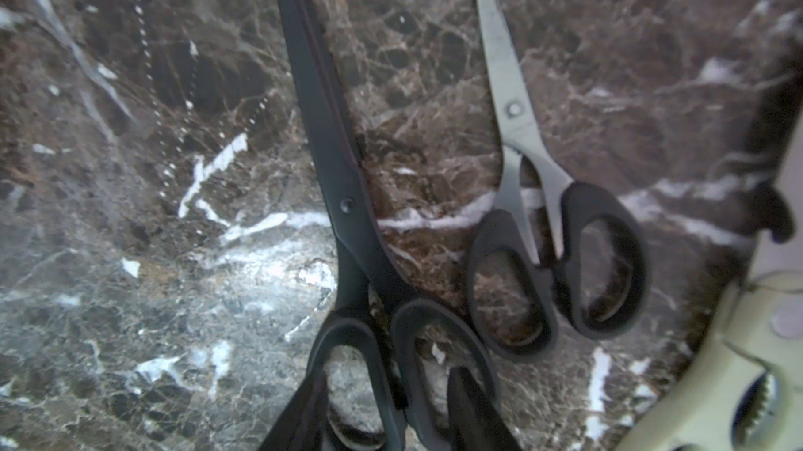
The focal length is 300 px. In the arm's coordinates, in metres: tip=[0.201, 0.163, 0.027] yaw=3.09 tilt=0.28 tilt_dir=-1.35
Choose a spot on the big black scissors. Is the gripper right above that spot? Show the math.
Big black scissors: at (351, 210)
Going straight down, the gripper lands at: (386, 358)
Offset right in the picture ≈ -0.012 m
Offset up in the picture ≈ 0.051 m
Picture right, in the arm's axes = (cos(yaw), sin(yaw)) = (cos(3.09), sin(3.09)) = (-0.999, 0.052)
Picture up, in the arm's axes = (-sin(yaw), cos(yaw)) = (-0.052, -0.999)
Move = offset right × picture right + offset up × picture up = -0.012 × (-0.999, 0.052) + 0.051 × (-0.052, -0.999) = (0.009, -0.052) m
Goal = tip + move = (0.201, 0.163) + (0.009, -0.052) = (0.210, 0.111) m
Length of the move = √(0.009² + (-0.052)²) = 0.053 m
Lined up (within 0.02 m)? 0.053 ≥ 0.02, so no
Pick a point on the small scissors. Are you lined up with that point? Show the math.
Small scissors: at (514, 111)
Going straight down, the gripper lands at: (386, 358)
Offset right in the picture ≈ 0.038 m
Offset up in the picture ≈ 0.081 m
Picture right, in the arm's axes = (cos(yaw), sin(yaw)) = (cos(3.09), sin(3.09)) = (-0.999, 0.052)
Picture up, in the arm's axes = (-sin(yaw), cos(yaw)) = (-0.052, -0.999)
Move = offset right × picture right + offset up × picture up = 0.038 × (-0.999, 0.052) + 0.081 × (-0.052, -0.999) = (-0.042, -0.079) m
Goal = tip + move = (0.201, 0.163) + (-0.042, -0.079) = (0.159, 0.084) m
Length of the move = √((-0.042)² + (-0.079)²) = 0.089 m
Lined up (within 0.02 m)? 0.089 ≥ 0.02, so no
